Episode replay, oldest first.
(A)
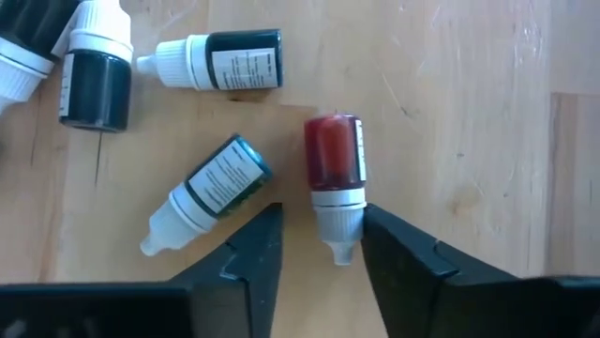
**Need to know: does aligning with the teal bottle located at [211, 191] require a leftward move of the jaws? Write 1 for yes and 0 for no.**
1

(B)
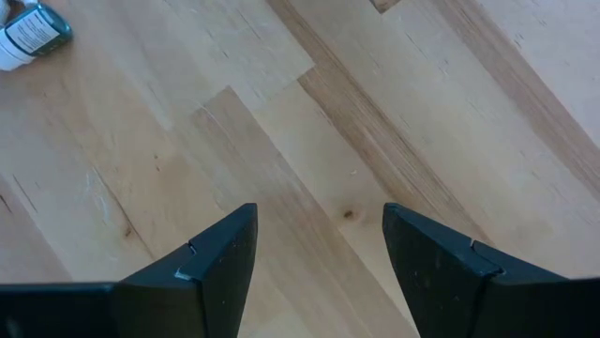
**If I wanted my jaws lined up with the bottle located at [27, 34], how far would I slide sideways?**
15.0 centimetres left

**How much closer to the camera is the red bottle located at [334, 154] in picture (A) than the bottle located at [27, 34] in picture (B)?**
6.5 centimetres

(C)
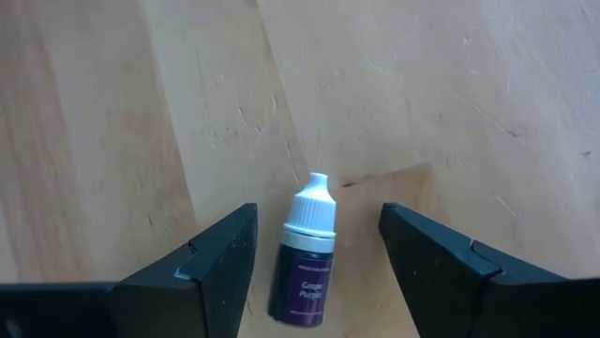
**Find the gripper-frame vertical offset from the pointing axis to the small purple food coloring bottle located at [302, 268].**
0.4 centimetres down

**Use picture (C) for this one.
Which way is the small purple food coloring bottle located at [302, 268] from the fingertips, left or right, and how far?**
0.9 centimetres left

